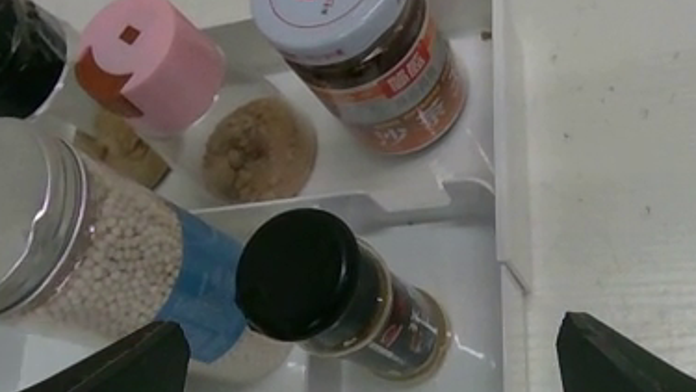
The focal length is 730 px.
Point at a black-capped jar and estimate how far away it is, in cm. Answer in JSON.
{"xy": [314, 287], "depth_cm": 21.1}
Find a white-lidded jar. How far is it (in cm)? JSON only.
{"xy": [23, 233], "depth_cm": 19.5}
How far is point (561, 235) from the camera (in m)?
0.30
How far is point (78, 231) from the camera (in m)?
0.20
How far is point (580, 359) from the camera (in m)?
0.13
